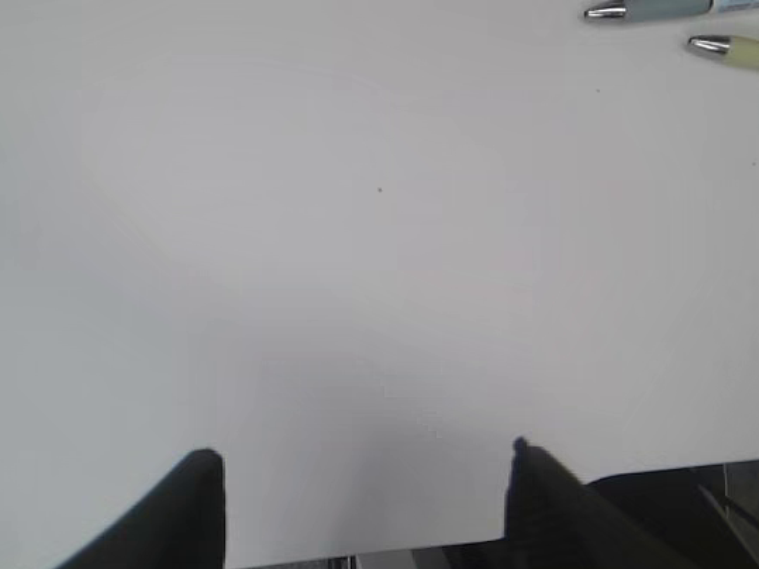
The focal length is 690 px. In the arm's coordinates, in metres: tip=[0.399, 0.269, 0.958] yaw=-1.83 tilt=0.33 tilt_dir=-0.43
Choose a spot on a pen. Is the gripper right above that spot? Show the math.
Pen: pixel (744, 52)
Spot straight below the gripper: (333, 364)
Error right in the picture: about 0.183 m
Error up in the picture: about 0.143 m
Picture right, in the arm's axes = (cos(yaw), sin(yaw)) = (cos(-1.83), sin(-1.83)) = (-0.256, -0.967)
Picture up, in the arm's axes = (-sin(yaw), cos(yaw)) = (0.967, -0.256)
Move = error right * picture right + error up * picture up = 0.183 * (-0.256, -0.967) + 0.143 * (0.967, -0.256) = (0.091, -0.214) m
New position = tip + move = (0.399, 0.269) + (0.091, -0.214) = (0.490, 0.055) m
Length of the move = sqrt(0.091^2 + (-0.214)^2) = 0.233 m
Lined up (within 0.02 m)? 0.233 >= 0.02, so no
